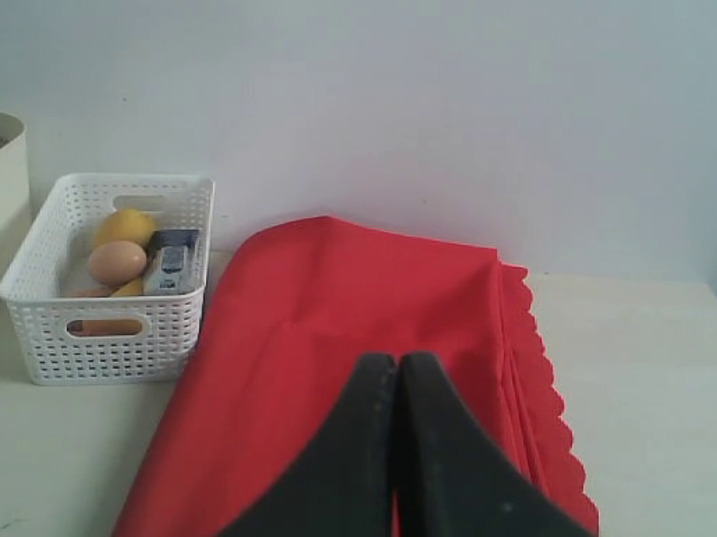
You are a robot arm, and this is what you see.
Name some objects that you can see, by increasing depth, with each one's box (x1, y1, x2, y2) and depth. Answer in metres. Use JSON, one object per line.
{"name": "yellow fruit", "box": [110, 277, 143, 298], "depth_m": 0.617}
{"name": "brown egg", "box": [88, 241, 146, 288], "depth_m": 0.622}
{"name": "yellow fruit", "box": [93, 209, 157, 248], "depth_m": 0.667}

